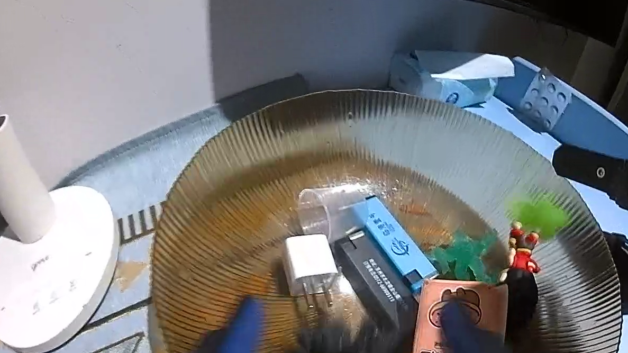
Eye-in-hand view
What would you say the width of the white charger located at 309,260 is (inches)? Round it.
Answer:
I'd estimate 1 inch.
